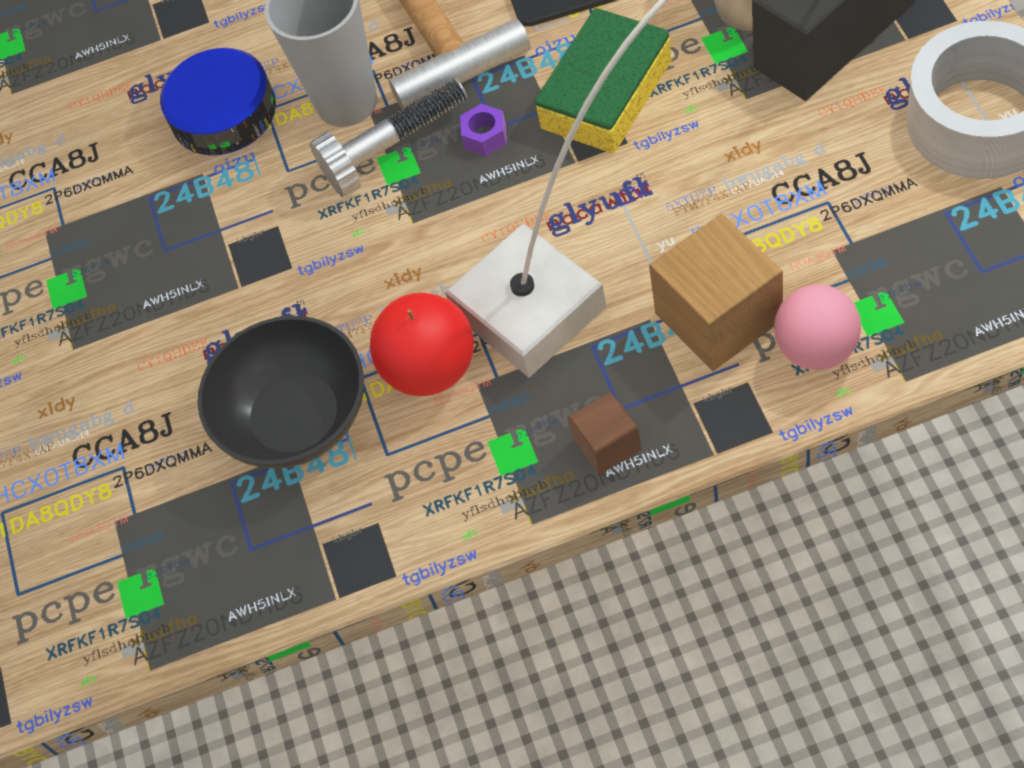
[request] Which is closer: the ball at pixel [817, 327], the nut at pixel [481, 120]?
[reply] The ball is in front.
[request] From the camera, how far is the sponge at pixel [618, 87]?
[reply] Approximately 1.21 m.
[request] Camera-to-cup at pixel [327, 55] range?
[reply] Roughly 1.19 m from the viewpoint.
